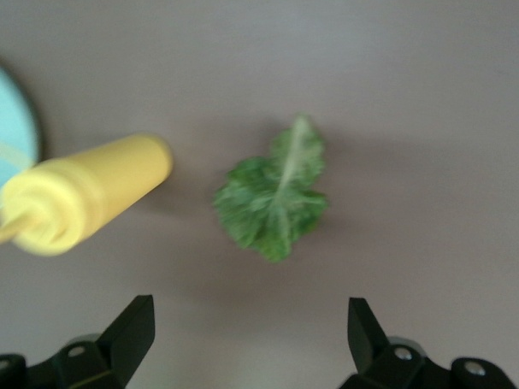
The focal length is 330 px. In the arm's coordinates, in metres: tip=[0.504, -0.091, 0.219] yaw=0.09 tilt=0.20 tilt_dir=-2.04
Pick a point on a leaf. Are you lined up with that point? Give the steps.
Leaf: pixel (267, 205)
Going straight down, the gripper lands at: (282, 192)
Gap right in the image ≈ -0.016 m
Gap up in the image ≈ -0.016 m
Image right, in the arm's axes = (cos(yaw), sin(yaw)) = (cos(0.09), sin(0.09)) = (0.996, 0.090)
Image up, in the arm's axes = (-sin(yaw), cos(yaw)) = (-0.090, 0.996)
Move = gap right · image right + gap up · image up = -0.016 · (0.996, 0.090) + (-0.016) · (-0.090, 0.996) = (-0.014, -0.017) m
Target = tip + move = (0.504, -0.091) + (-0.014, -0.017) = (0.490, -0.108) m
Distance to move = √((-0.014)² + (-0.017)²) = 0.022 m
Lined up (within 0.02 m)? 0.022 ≥ 0.02, so no
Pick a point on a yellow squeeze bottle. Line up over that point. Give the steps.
Yellow squeeze bottle: pixel (60, 201)
Going straight down, the gripper lands at: (282, 192)
Gap right in the image ≈ -0.136 m
Gap up in the image ≈ 0.034 m, ignoring height (the point only appears below the landing spot because of the viewpoint)
Image right, in the arm's axes = (cos(yaw), sin(yaw)) = (cos(0.09), sin(0.09)) = (0.996, 0.090)
Image up, in the arm's axes = (-sin(yaw), cos(yaw)) = (-0.090, 0.996)
Move = gap right · image right + gap up · image up = -0.136 · (0.996, 0.090) + 0.034 · (-0.090, 0.996) = (-0.139, 0.022) m
Target = tip + move = (0.504, -0.091) + (-0.139, 0.022) = (0.365, -0.069) m
Distance to move = √((-0.139)² + 0.022²) = 0.141 m
Lined up before the move (within 0.02 m)? 0.141 ≥ 0.02, so no
